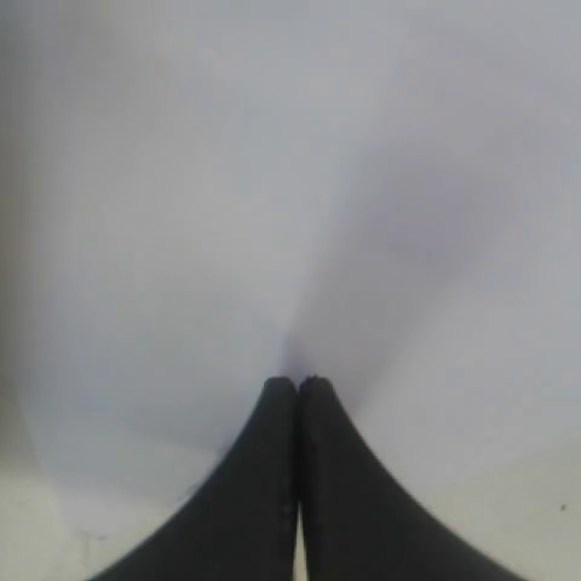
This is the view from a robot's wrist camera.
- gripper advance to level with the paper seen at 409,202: 21 mm
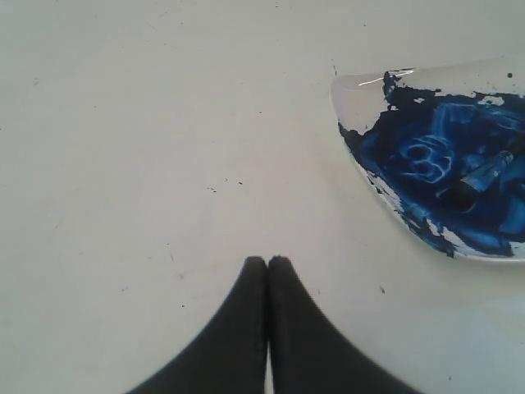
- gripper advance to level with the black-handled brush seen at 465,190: 194 mm
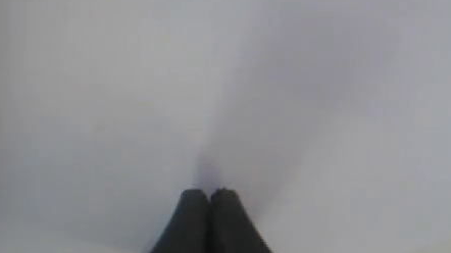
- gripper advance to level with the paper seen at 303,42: 21 mm
